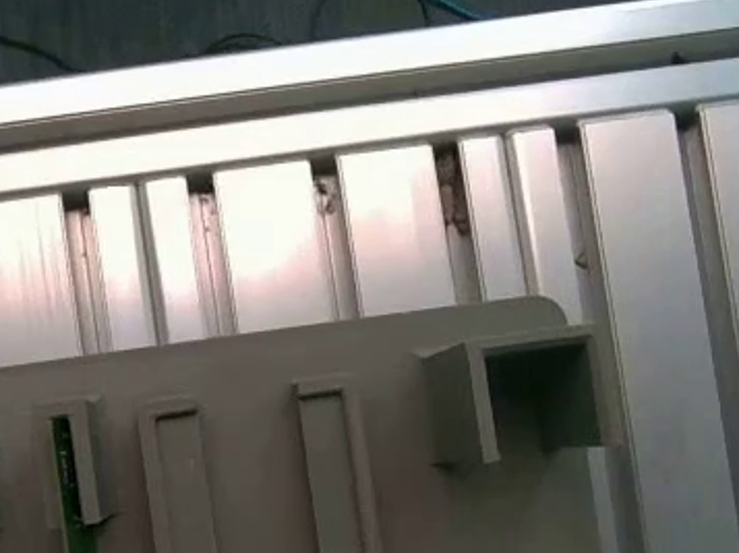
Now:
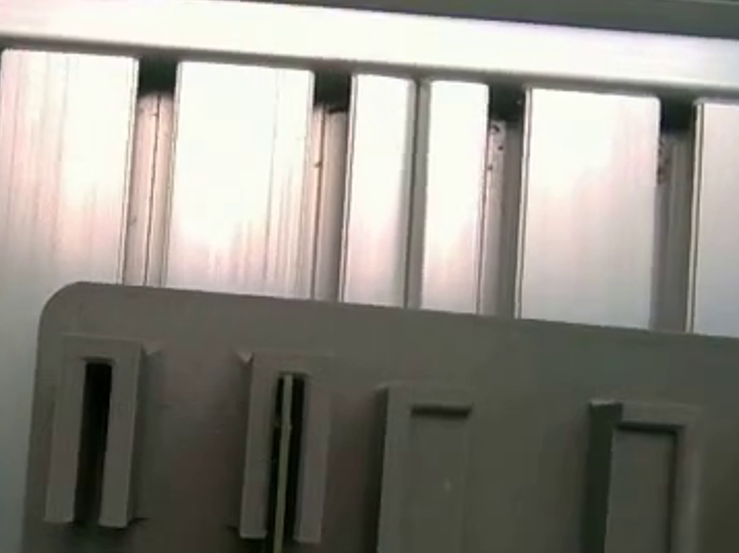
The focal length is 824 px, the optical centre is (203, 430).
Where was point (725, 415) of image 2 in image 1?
[388, 372]
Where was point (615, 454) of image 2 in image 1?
[303, 417]
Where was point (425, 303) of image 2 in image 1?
[169, 338]
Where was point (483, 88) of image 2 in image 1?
[181, 179]
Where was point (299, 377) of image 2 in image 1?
[62, 418]
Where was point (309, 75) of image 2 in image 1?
[57, 197]
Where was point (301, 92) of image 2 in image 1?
[53, 210]
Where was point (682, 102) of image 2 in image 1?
[328, 158]
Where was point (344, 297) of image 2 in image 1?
[112, 343]
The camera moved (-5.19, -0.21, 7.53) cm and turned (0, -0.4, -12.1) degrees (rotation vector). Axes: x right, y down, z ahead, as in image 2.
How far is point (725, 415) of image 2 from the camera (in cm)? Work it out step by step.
Match in image 1: (388, 372)
Lens distortion: small
Corrected for the turn = (388, 372) rotated by (0, 0.4, 12.1) degrees = (402, 413)
Shift in x = 402 − 725 = -323 px
Pixels from centre = 402 − 203 = 199 px
Depth = (focal length × move right − pixels from centre × move ahead) / shift = (824 × (-5.19) − 199 × 7.53) / (-323) = (-4276.56 − 1498.47) / (-323) = -5775.03 / (-323) = 17.9 cm
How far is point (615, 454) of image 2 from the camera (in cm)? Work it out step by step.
Match in image 1: (303, 417)
Lens distortion: small
Corrected for the turn = (303, 417) rotated by (0, 0.4, 12.1) degrees = (309, 439)
Shift in x = 309 − 615 = -306 px
Pixels from centre = 309 − 203 = 106 px
Depth = (focal length × move right − pixels from centre × move ahead) / shift = (824 × (-5.19) − 106 × 7.53) / (-306) = (-4276.56 − 798.18) / (-306) = -5074.74 / (-306) = 16.6 cm
